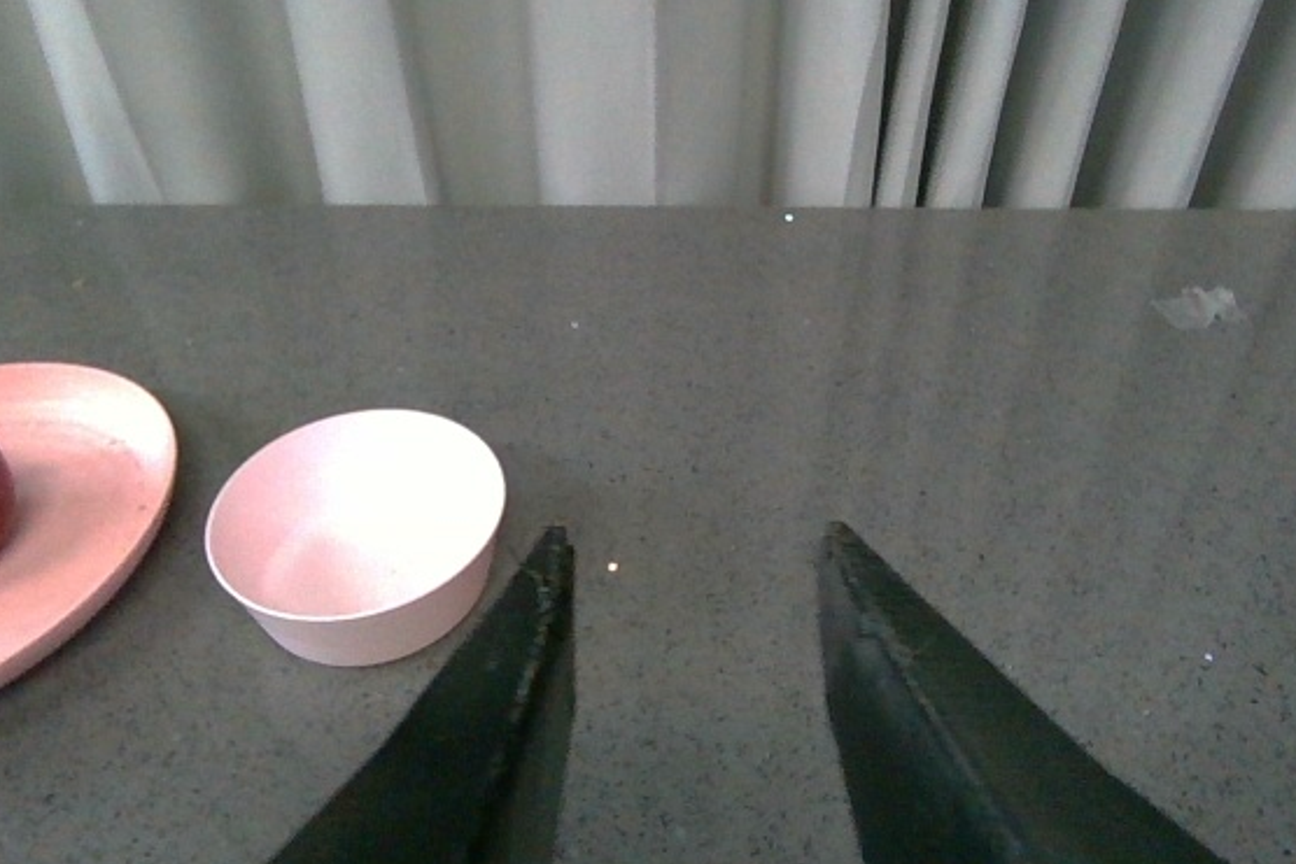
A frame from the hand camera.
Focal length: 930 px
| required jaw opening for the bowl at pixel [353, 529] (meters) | 0.119 |
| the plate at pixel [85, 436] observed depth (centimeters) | 47.8 |
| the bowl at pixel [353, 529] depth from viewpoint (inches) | 16.6 |
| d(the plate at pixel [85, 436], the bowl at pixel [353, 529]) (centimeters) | 17.1 |
